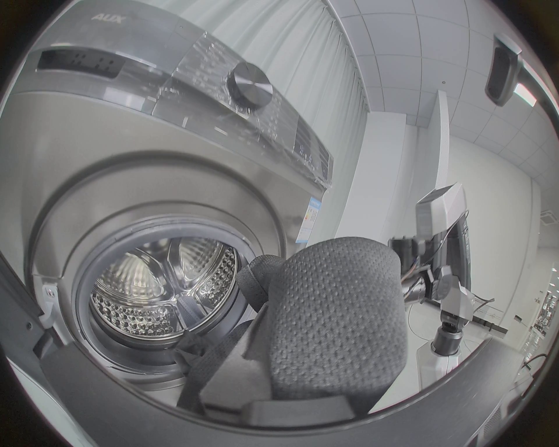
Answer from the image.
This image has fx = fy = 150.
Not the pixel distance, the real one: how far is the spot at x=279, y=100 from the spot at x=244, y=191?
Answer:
The distance separating the spot at x=279, y=100 and the spot at x=244, y=191 is roughly 6.0 in.
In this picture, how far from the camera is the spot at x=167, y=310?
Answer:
Looking through the camera, the spot at x=167, y=310 is about 16.6 in away.
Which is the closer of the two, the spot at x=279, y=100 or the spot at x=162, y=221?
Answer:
Depth-wise, of the spot at x=279, y=100 and the spot at x=162, y=221, the nearer is the spot at x=162, y=221.
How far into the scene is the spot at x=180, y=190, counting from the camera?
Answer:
In this image, the depth of the spot at x=180, y=190 is roughly 5.9 in.
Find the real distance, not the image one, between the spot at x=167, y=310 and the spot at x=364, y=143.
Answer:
A string stretched from the spot at x=167, y=310 to the spot at x=364, y=143 would measure 126.1 in.
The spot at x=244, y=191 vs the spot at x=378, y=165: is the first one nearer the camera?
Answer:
Yes
